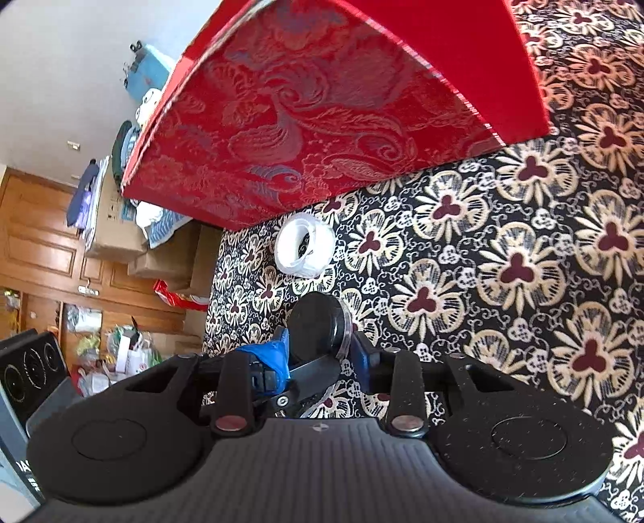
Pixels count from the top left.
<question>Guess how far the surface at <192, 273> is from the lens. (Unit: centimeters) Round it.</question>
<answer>About 114 centimeters from the camera.</answer>
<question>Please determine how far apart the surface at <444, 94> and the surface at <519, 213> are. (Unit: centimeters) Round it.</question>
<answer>Close to 6 centimeters.</answer>
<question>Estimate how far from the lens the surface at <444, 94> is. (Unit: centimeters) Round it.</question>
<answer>It's about 10 centimeters away.</answer>
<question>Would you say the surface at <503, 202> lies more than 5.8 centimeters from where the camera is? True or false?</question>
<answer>true</answer>
